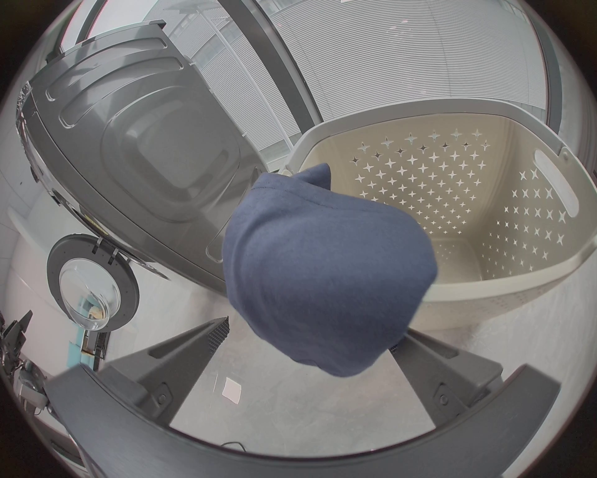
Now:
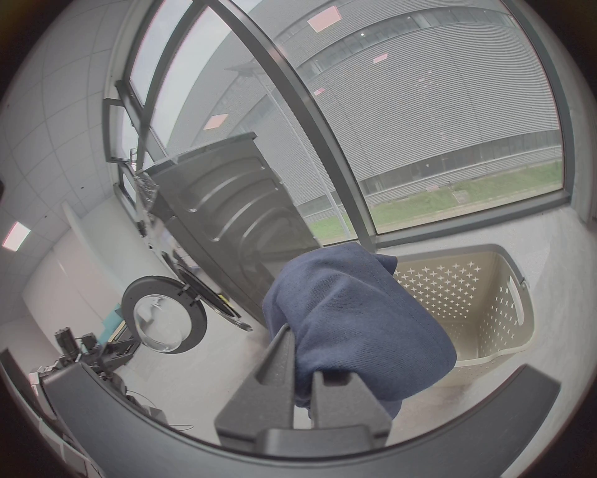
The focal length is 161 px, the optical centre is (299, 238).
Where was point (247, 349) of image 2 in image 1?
[193, 306]
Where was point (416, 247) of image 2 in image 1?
hidden
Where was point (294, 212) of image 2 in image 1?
[206, 97]
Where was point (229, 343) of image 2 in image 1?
[177, 304]
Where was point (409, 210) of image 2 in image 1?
hidden
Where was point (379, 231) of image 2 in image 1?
hidden
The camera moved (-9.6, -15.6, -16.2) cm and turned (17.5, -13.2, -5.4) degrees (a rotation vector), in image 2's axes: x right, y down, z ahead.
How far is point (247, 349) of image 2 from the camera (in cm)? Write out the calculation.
Same point in image 1: (193, 306)
Lens distortion: too large to triangulate
Depth ~ 80.6 cm
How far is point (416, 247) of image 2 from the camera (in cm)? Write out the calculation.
Same point in image 1: hidden, so can't triangulate
Depth ~ 76.9 cm
